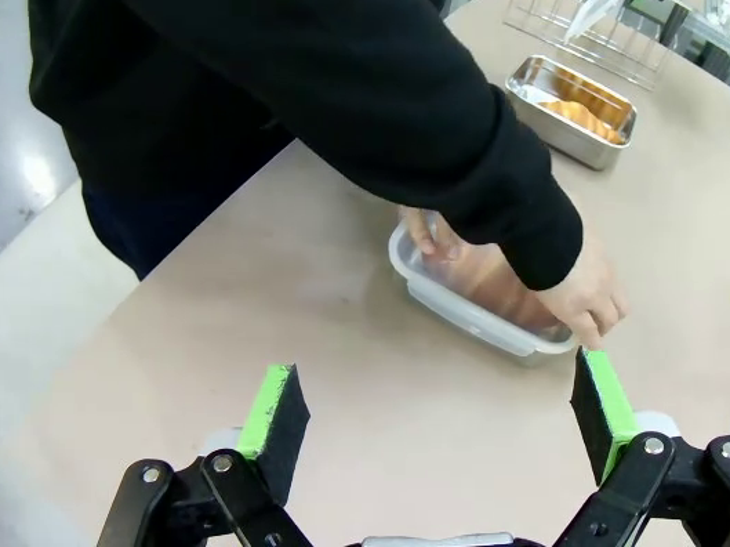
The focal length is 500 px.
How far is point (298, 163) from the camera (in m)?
0.55
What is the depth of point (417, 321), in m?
0.46
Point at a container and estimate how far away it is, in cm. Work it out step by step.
Location: (465, 315)
Edges: (390, 250), (553, 356)
Apparent size = √((553 - 390)² + (356 - 250)²) = 194 px
Actual size ≈ 17.2 cm
Depth = focal length × actual size / apparent size = 500 × 17.2 / 194 = 44.3 cm
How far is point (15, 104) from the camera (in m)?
1.68
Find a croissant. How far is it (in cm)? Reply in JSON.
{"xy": [573, 111], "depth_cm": 64.6}
